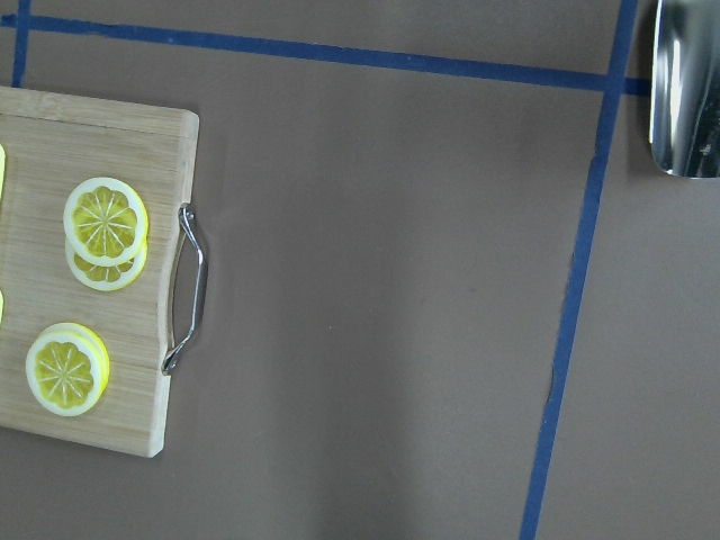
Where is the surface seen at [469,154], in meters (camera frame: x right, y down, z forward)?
(0.069, -0.073, 0.332)

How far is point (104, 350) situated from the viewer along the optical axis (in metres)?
0.357

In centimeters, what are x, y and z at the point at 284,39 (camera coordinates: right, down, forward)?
(-5.1, -15.1, 34.3)

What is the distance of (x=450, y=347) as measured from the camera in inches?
13.55

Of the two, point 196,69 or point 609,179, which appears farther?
point 196,69

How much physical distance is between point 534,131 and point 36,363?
0.368 metres

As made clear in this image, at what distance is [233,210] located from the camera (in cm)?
35.6

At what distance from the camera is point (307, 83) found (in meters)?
0.343

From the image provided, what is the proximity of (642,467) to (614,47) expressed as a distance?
0.867 ft

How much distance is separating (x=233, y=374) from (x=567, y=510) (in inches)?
9.54

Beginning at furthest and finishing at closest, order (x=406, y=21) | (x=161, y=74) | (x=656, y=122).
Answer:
(x=161, y=74) → (x=406, y=21) → (x=656, y=122)

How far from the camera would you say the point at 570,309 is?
33.2 centimetres

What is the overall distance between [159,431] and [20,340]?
11.8 centimetres

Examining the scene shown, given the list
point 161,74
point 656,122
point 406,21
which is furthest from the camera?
point 161,74

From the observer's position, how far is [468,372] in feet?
1.128

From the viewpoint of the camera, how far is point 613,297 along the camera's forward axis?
0.327 metres

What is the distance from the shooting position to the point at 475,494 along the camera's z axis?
349mm

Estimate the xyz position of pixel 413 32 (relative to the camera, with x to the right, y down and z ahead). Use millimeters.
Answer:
(33, -150, 331)

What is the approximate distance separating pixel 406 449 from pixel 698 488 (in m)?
0.186

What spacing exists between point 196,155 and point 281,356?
150 millimetres

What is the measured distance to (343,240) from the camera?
0.348 metres

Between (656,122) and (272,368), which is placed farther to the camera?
(272,368)
